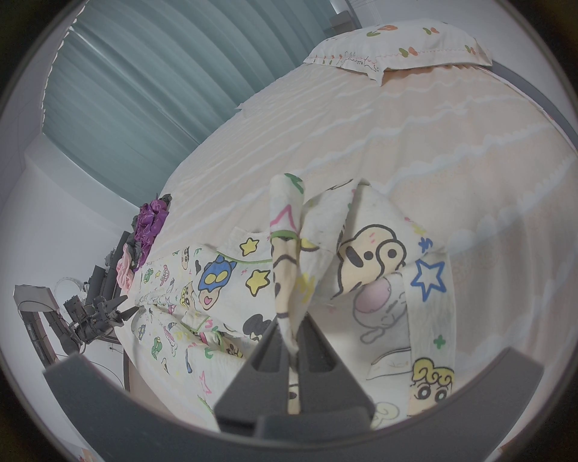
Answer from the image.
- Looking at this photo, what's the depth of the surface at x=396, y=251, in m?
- around 0.084 m
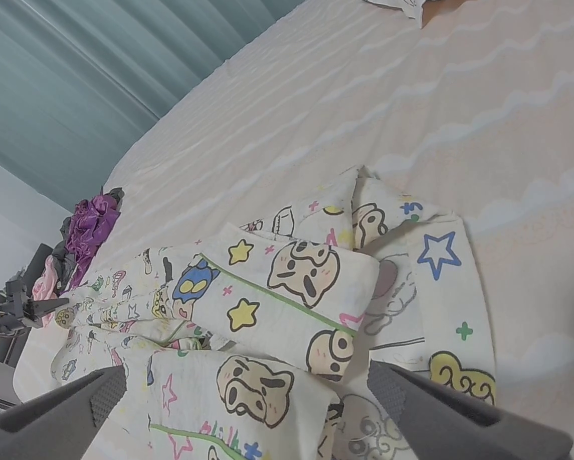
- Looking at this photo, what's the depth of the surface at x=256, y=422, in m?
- around 0.098 m
